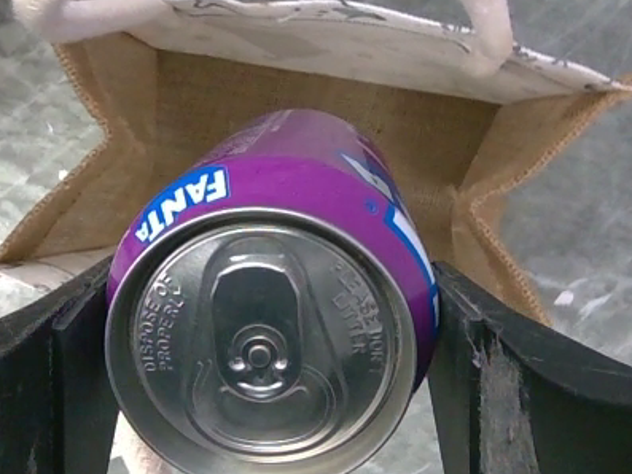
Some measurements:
**Question:** Is the surface at x=105, y=331 at less than 29 cm from the camera? Write 1 for yes and 0 for no.
**Answer:** 1

**Question:** What's the z-distance of the surface at x=366, y=73 from the camera, in cm?
**Answer:** 32.8

**Question:** Let me know whether the surface at x=209, y=72 is farther from the camera than 16 cm. Write 1 for yes and 0 for no.
**Answer:** 1

**Question:** Does the surface at x=351, y=180 sit beyond the 5.1 cm mark from the camera? Write 1 for yes and 0 for no.
**Answer:** 1

**Question:** In terms of depth, which comes first from the camera: the surface at x=70, y=151 or the surface at x=269, y=320?
**Answer:** surface at x=269, y=320

